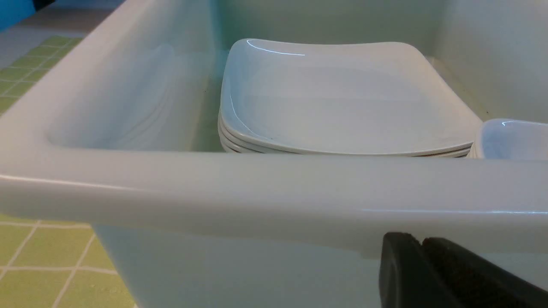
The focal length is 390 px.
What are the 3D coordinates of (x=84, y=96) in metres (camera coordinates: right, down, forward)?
(-0.091, -0.030, 0.184)

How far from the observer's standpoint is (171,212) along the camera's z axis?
0.12 metres

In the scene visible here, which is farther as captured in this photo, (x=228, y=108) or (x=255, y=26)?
(x=255, y=26)

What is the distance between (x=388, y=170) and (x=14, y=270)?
0.32 meters

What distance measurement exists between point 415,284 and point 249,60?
1.356 feet

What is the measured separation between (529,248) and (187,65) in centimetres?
34.0

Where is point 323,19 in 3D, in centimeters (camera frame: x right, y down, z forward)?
(6.9, -20.3, 56.6)

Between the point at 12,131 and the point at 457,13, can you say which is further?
the point at 457,13

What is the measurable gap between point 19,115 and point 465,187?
0.17 metres

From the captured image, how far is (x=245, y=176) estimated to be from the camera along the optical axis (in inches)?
4.85

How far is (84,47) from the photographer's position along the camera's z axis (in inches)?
8.45

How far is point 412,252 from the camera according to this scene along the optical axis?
99 millimetres

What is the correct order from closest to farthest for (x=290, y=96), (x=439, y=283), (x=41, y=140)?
(x=439, y=283)
(x=41, y=140)
(x=290, y=96)

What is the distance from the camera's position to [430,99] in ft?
1.32

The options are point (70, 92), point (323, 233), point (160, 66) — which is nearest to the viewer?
point (323, 233)

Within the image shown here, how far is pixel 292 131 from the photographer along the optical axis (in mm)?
347

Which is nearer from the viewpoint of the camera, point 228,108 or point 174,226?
point 174,226

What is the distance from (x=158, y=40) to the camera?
11.65 inches

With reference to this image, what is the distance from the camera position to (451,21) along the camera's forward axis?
548 millimetres

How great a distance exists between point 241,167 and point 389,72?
14.95 inches

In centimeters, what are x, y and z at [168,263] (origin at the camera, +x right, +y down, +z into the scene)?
(-5.2, 5.1, 18.8)

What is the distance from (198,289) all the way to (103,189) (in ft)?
0.33

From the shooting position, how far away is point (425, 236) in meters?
0.12
